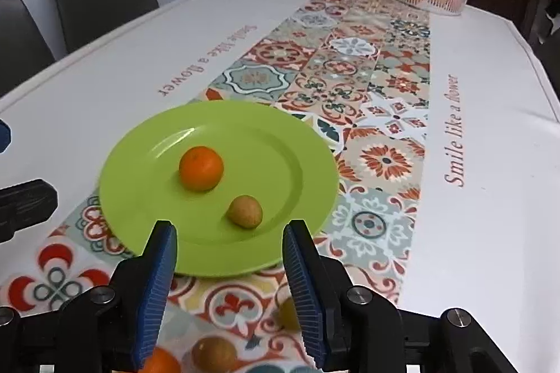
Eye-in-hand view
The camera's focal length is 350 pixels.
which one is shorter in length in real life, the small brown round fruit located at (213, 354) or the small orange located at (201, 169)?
the small brown round fruit
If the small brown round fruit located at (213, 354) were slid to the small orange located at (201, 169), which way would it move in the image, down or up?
up
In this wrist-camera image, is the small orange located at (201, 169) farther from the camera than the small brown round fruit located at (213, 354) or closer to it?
farther
